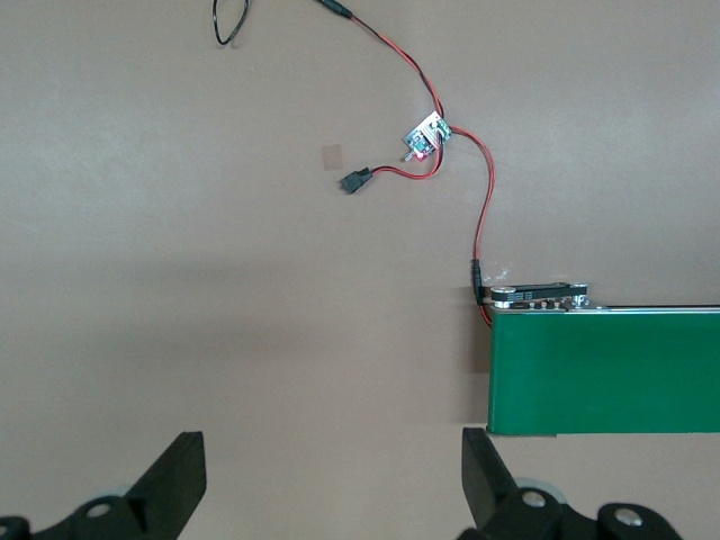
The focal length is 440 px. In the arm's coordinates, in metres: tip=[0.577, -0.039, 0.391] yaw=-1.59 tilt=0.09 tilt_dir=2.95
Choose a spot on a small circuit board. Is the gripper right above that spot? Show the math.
Small circuit board: pixel (433, 132)
Where the gripper would land: (360, 268)
Offset right in the image ≈ 0.090 m
Offset up in the image ≈ 0.166 m
Image right, in the arm's axes = (cos(yaw), sin(yaw)) = (cos(-1.59), sin(-1.59)) = (-0.019, -1.000)
Image up, in the arm's axes = (-sin(yaw), cos(yaw)) = (1.000, -0.019)
Move = offset right × image right + offset up × image up = 0.090 × (-0.019, -1.000) + 0.166 × (1.000, -0.019) = (0.164, -0.093) m
Target = tip + move = (0.577, -0.039) + (0.164, -0.093) = (0.741, -0.132) m
Length of the move = √(0.164² + (-0.093)²) = 0.189 m
Lined up (within 0.02 m)? 0.189 ≥ 0.02, so no
